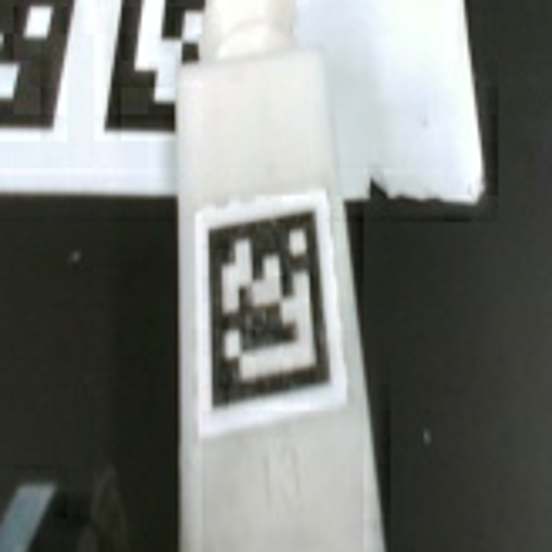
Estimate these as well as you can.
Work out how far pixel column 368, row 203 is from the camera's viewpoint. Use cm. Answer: 13.3
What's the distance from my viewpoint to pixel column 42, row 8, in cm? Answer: 15.5
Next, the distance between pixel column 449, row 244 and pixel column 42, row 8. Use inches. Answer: 4.6
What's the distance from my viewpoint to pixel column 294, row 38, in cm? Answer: 12.1
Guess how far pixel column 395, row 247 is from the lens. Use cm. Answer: 12.9
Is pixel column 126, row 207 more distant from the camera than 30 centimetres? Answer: no
